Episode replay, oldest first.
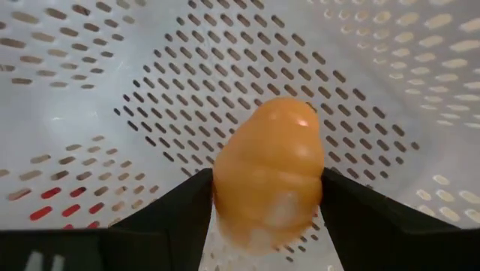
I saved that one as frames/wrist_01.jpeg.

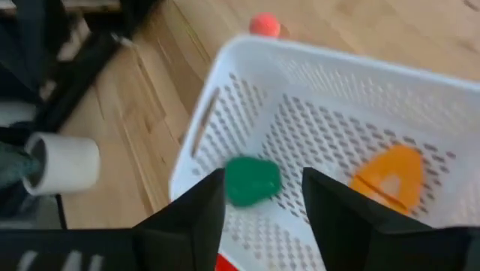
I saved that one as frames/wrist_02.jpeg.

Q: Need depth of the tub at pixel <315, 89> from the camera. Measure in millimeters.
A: 221
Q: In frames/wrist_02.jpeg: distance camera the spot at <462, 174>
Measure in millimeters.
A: 171
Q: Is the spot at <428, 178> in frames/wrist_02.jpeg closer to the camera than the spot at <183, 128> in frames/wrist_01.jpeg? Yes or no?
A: No
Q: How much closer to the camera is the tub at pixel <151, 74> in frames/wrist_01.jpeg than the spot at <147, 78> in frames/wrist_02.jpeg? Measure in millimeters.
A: 227
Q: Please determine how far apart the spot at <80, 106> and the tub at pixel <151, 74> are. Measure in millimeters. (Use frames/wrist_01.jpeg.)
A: 43
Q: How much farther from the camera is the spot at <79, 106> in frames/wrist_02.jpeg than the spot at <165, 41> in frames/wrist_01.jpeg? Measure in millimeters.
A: 333
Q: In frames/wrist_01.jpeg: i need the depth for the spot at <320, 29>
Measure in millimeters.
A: 124
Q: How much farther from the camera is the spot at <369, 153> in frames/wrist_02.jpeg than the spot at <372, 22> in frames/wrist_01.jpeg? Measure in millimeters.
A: 80
